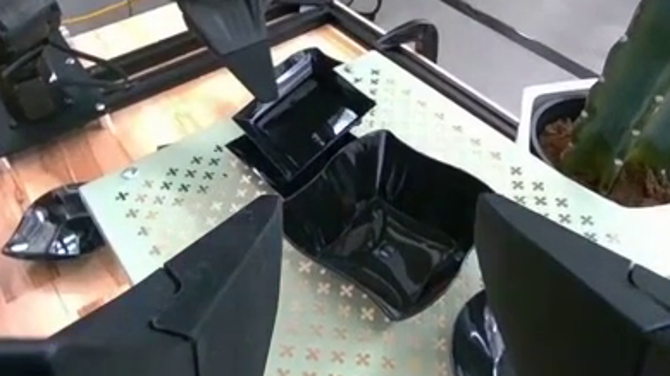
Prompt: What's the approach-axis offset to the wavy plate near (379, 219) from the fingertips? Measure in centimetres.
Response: 15.8 centimetres

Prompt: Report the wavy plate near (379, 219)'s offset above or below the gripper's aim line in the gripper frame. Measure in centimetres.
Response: 9.6 centimetres down

